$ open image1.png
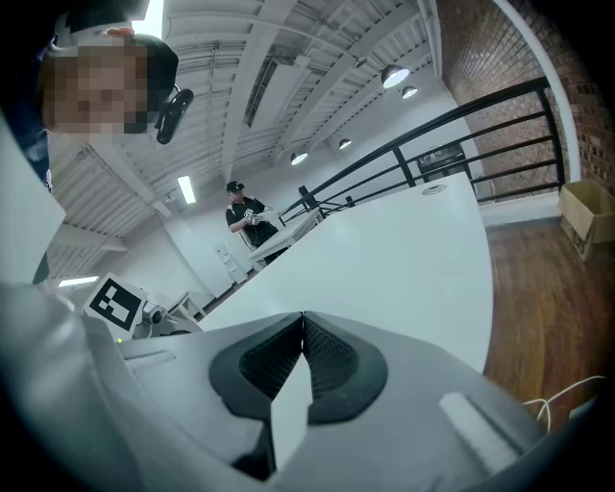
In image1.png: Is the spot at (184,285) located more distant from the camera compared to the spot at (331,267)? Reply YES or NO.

YES

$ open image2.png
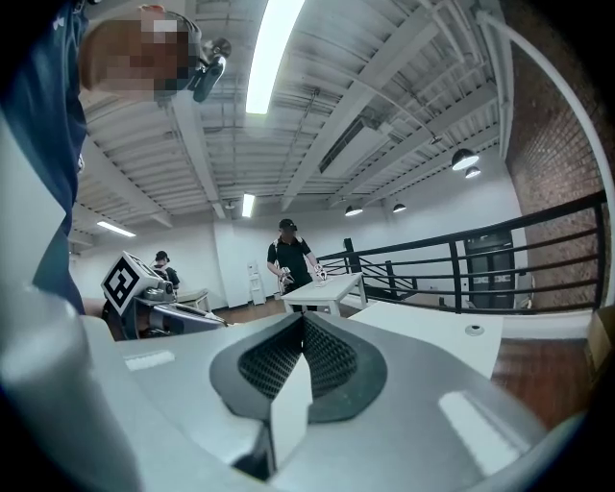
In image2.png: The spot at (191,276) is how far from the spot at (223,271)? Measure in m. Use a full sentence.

Between the spot at (223,271) and the spot at (191,276), the distance is 0.97 m.

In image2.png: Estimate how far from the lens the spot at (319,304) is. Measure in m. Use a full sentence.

The distance from the camera to the spot at (319,304) is 1.10 m.

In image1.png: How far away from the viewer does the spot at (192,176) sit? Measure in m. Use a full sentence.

The range from the camera to the spot at (192,176) is 2.85 m.

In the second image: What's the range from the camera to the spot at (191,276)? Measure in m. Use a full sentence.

Seen from the camera, the spot at (191,276) lies at a depth of 3.43 m.

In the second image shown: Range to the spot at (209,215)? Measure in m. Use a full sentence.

From the lens, the spot at (209,215) is about 3.85 m away.

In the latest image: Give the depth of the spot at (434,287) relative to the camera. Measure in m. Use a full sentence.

Judging by eye, the spot at (434,287) is 3.85 m from the camera.

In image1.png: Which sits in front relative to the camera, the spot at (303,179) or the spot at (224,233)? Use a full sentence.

Between the spot at (303,179) and the spot at (224,233), the one that comes first in depth is the spot at (224,233).

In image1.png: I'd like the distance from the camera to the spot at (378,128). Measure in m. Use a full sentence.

The range from the camera to the spot at (378,128) is 4.18 m.

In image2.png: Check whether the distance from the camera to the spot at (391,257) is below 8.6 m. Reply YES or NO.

YES

